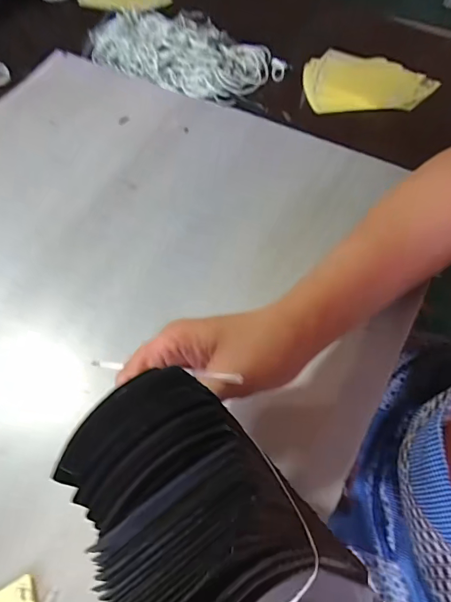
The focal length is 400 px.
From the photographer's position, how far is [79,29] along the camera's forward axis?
2.465 ft

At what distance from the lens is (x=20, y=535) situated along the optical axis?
288mm

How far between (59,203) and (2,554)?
0.332 m

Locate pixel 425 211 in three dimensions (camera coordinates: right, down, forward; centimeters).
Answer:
(15.6, -6.7, 31.3)

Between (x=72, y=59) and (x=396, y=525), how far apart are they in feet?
2.308

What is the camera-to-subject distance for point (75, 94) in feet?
1.832

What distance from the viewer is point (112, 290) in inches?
15.83

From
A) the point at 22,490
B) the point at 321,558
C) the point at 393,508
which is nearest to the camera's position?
the point at 321,558

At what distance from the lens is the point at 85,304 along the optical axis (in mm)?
393

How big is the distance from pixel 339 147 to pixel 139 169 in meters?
0.231

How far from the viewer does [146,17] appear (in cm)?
65.4

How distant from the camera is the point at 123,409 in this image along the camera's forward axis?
7.52 inches

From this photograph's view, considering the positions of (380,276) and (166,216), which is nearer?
(380,276)

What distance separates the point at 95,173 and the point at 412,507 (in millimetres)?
450

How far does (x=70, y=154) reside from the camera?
49.5 centimetres

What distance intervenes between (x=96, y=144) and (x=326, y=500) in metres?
0.462

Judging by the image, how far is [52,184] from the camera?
46.4 centimetres

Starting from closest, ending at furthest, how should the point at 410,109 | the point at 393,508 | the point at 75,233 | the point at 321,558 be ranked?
the point at 321,558, the point at 393,508, the point at 75,233, the point at 410,109

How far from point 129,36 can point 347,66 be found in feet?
1.023

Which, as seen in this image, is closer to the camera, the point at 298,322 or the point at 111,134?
the point at 298,322

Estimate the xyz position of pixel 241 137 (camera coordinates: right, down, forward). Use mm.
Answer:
(21, -187, 501)

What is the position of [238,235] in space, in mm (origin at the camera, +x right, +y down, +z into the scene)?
(15, -63, 421)

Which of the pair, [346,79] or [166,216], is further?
[346,79]
